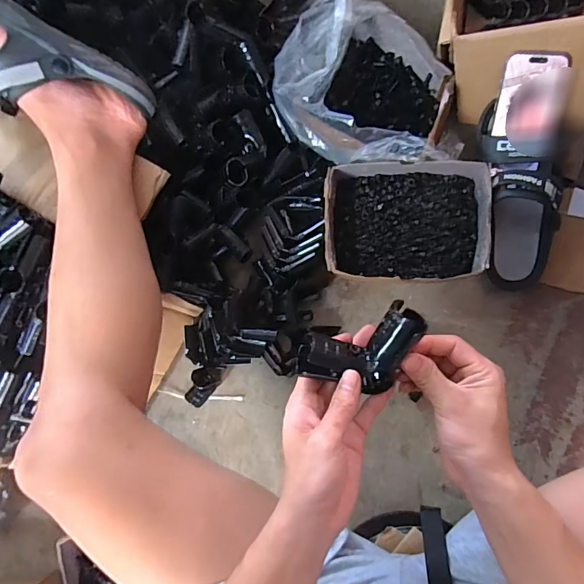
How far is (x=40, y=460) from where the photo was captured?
1.356 feet

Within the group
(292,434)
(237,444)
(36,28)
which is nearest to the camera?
(292,434)

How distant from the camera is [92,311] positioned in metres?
0.477

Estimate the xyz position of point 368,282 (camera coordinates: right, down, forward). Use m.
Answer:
(0.118, -0.012, 0.643)

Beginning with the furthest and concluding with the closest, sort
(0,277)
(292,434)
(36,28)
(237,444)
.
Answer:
(237,444) → (0,277) → (36,28) → (292,434)

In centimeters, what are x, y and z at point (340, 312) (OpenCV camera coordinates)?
(7.7, 3.4, 65.8)

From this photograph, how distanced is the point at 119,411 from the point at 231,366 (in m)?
0.248

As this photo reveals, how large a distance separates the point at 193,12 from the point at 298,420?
0.515 m

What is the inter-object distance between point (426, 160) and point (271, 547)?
468 mm

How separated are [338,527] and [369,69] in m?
0.593

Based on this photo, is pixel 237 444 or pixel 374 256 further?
pixel 237 444

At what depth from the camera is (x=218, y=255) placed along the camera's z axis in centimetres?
67.8

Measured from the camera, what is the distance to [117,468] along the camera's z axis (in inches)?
16.47

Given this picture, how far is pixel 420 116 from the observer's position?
63.6 cm

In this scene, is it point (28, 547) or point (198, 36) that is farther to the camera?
point (28, 547)

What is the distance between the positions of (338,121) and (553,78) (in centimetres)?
25.7

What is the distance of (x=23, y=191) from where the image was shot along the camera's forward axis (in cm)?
59.7

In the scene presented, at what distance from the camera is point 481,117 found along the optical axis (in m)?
0.569

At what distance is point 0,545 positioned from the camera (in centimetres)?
72.7

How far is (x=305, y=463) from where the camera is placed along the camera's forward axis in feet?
1.017

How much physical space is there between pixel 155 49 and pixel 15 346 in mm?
419

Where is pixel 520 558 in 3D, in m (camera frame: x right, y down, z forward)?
(0.181, 0.212, 0.308)

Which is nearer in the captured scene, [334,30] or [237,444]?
[334,30]
